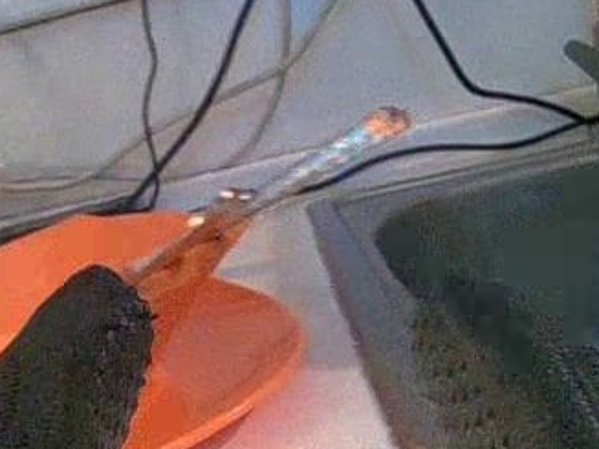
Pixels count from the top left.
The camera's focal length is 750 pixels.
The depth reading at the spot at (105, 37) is 25 inches.
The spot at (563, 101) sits 26 inches from the camera.
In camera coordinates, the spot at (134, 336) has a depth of 4 inches.
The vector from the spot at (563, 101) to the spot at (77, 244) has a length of 18 inches.
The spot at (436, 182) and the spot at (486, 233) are 2 inches apart.
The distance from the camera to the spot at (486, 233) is 24 inches.
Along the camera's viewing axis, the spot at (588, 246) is 24 inches out.
